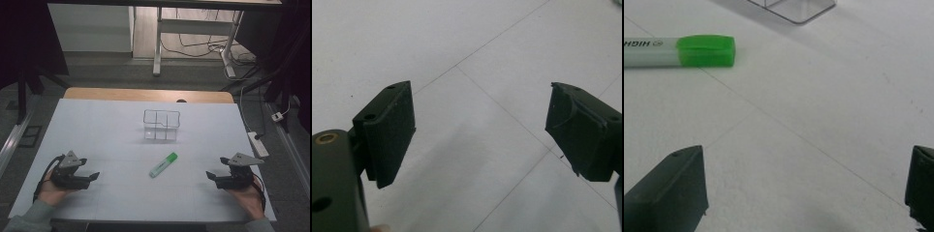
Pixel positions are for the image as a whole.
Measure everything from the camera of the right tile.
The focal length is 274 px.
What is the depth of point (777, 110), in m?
0.183
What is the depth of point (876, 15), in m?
0.255
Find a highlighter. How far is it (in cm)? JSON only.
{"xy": [652, 53], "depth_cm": 20.0}
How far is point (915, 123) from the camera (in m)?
0.178
